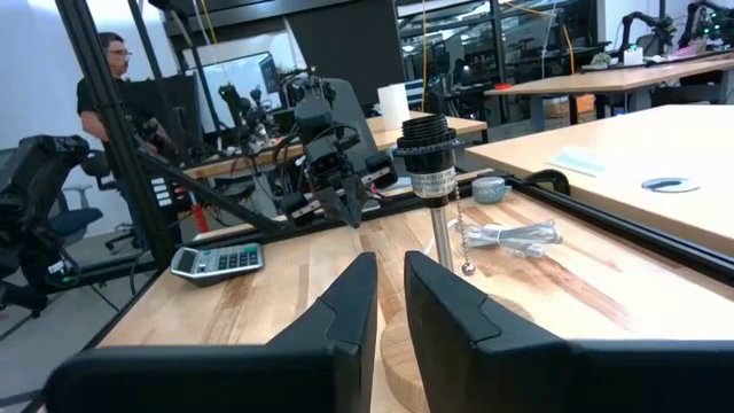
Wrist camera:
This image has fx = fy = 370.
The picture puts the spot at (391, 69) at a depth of 12.8 feet.
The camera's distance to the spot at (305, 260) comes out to 2.0 feet.
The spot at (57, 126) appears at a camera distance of 10.9 feet.
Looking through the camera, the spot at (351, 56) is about 12.9 feet away.
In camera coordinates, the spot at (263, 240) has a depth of 2.4 feet.
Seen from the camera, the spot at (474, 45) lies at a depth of 13.5 feet.
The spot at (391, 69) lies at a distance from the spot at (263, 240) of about 11.6 feet.
